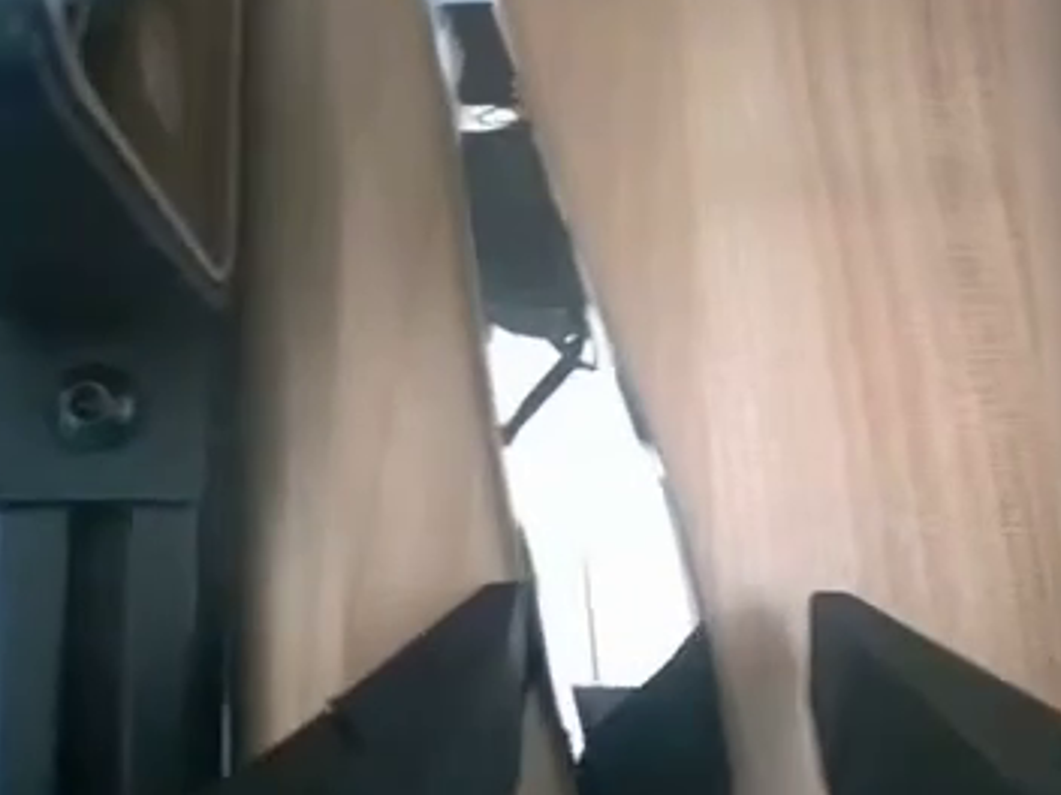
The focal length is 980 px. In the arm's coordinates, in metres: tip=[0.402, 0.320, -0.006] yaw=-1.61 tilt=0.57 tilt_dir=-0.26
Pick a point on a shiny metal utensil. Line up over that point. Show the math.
Shiny metal utensil: pixel (631, 667)
Spot straight below the gripper: (657, 666)
Gap right in the image ≈ -0.003 m
Gap up in the image ≈ 0.000 m
Image right, in the arm's axes = (cos(yaw), sin(yaw)) = (cos(-1.61), sin(-1.61)) = (-0.039, -0.999)
Image up, in the arm's axes = (-sin(yaw), cos(yaw)) = (0.999, -0.039)
Move = gap right * image right + gap up * image up = -0.003 * (-0.039, -0.999) + 0.000 * (0.999, -0.039) = (0.000, 0.003) m
Target = tip + move = (0.402, 0.320) + (0.000, 0.003) = (0.402, 0.323) m
Length of the move = sqrt(0.000^2 + 0.003^2) = 0.003 m
Lined up before moving (within 0.02 m)? 0.003 < 0.02, so yes
